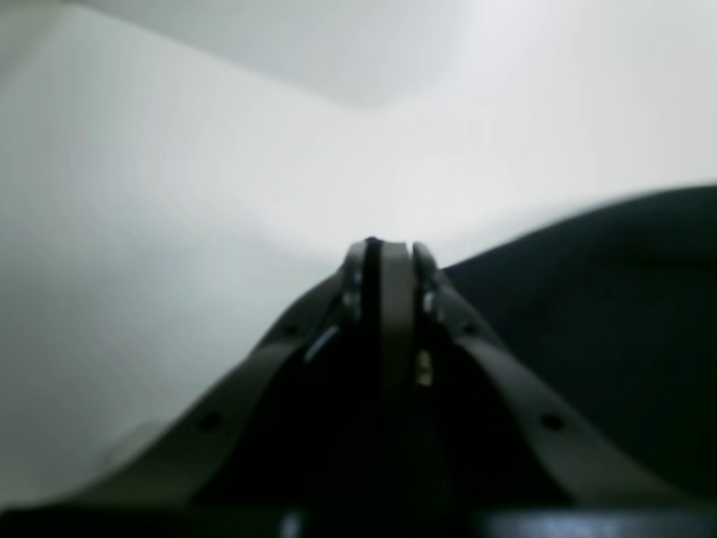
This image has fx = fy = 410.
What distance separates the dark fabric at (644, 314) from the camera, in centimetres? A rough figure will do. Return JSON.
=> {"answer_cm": 16}
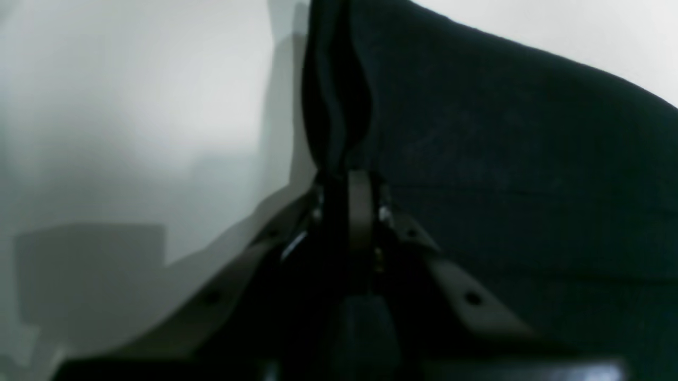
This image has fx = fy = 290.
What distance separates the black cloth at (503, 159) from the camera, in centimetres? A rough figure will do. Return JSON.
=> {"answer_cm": 14}
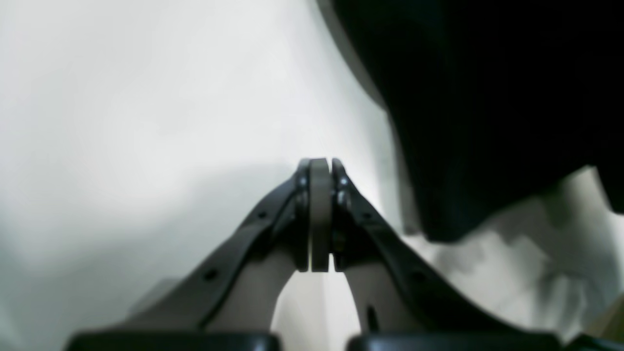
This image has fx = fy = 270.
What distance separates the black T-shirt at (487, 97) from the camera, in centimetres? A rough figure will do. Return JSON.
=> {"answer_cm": 16}
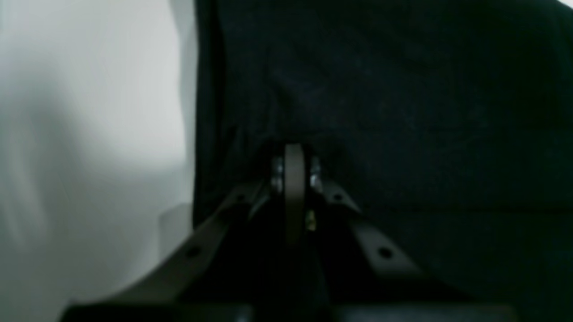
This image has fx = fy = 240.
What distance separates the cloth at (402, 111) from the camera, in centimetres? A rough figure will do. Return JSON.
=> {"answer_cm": 13}
